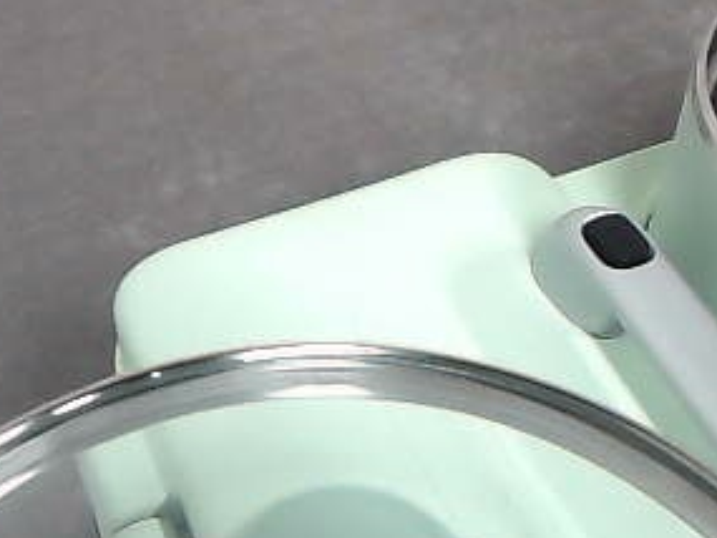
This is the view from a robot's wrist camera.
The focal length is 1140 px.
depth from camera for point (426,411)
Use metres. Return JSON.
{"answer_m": 0.201}
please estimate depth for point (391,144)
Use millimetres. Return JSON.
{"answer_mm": 547}
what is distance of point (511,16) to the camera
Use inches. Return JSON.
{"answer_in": 24.1}
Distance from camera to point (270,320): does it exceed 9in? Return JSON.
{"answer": true}
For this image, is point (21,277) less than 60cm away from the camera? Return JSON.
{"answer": true}
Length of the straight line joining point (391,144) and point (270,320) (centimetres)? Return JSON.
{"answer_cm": 19.8}
